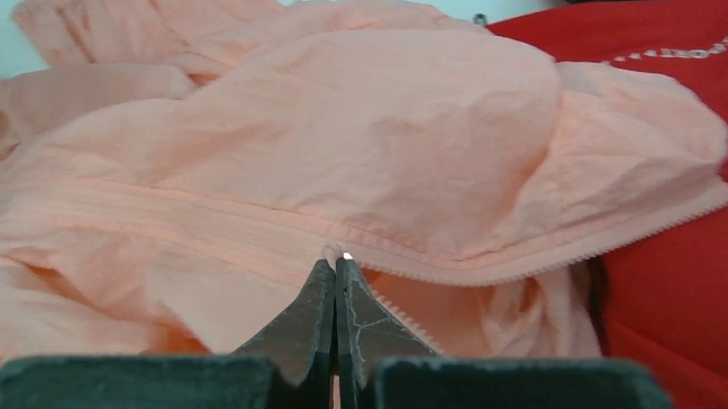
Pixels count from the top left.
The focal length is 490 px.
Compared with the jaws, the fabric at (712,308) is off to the right.
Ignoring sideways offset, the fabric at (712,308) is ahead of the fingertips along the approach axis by 0.026 m.
